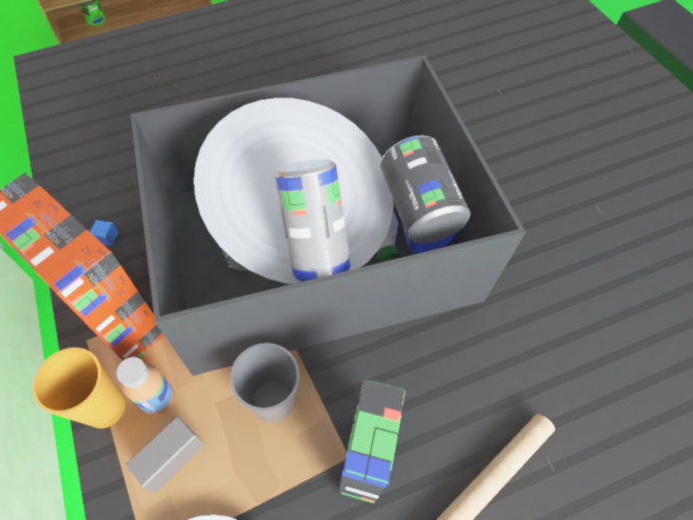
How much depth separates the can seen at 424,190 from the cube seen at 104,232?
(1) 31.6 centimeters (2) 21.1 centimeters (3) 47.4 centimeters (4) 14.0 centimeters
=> (4)
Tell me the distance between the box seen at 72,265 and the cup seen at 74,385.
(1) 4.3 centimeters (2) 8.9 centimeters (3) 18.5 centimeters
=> (3)
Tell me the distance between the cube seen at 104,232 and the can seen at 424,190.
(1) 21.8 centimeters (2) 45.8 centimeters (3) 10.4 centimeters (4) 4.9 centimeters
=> (2)
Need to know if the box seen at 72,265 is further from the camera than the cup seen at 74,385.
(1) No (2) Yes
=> (1)
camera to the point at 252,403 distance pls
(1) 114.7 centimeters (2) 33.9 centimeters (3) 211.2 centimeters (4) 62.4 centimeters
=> (4)
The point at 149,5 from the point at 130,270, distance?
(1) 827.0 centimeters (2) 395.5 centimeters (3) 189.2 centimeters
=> (3)
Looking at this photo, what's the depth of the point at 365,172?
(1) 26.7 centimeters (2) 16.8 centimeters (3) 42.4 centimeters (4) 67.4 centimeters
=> (4)
